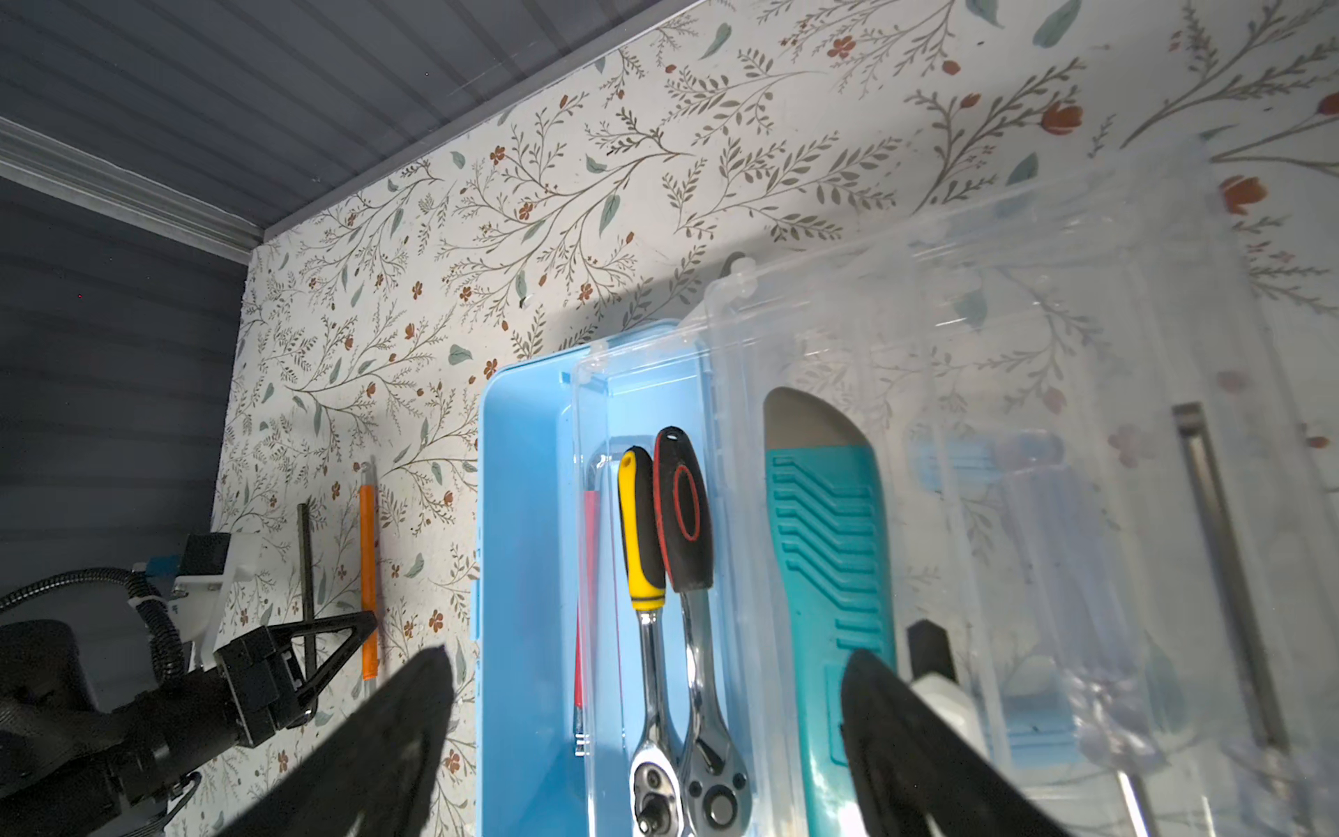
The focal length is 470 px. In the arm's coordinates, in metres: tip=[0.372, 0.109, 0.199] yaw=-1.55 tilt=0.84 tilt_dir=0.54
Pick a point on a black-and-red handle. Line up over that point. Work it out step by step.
Black-and-red handle: pixel (681, 489)
Where the gripper would land: (752, 614)
Gap right in the picture ≈ -0.033 m
Gap up in the picture ≈ 0.042 m
Picture right, in the arm's axes = (cos(yaw), sin(yaw)) = (cos(-1.55), sin(-1.55)) = (0.021, -1.000)
Picture up, in the arm's axes = (-sin(yaw), cos(yaw)) = (1.000, 0.021)
Move = gap right × picture right + gap up × picture up = -0.033 × (0.021, -1.000) + 0.042 × (1.000, 0.021) = (0.041, 0.034) m
New position = tip + move = (0.372, 0.109) + (0.041, 0.034) = (0.413, 0.143) m
Length of the move = √(0.041² + 0.034²) = 0.053 m
Lined up to begin with (within 0.02 m)? 0.053 ≥ 0.02, so no
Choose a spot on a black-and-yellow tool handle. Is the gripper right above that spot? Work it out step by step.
Black-and-yellow tool handle: pixel (644, 562)
Where the gripper would land: (752, 614)
Gap right in the picture ≈ -0.052 m
Gap up in the picture ≈ 0.014 m
Picture right, in the arm's axes = (cos(yaw), sin(yaw)) = (cos(-1.55), sin(-1.55)) = (0.021, -1.000)
Picture up, in the arm's axes = (-sin(yaw), cos(yaw)) = (1.000, 0.021)
Move = gap right × picture right + gap up × picture up = -0.052 × (0.021, -1.000) + 0.014 × (1.000, 0.021) = (0.013, 0.052) m
New position = tip + move = (0.372, 0.109) + (0.013, 0.052) = (0.385, 0.161) m
Length of the move = √(0.013² + 0.052²) = 0.054 m
Lined up (within 0.02 m)? 0.054 ≥ 0.02, so no
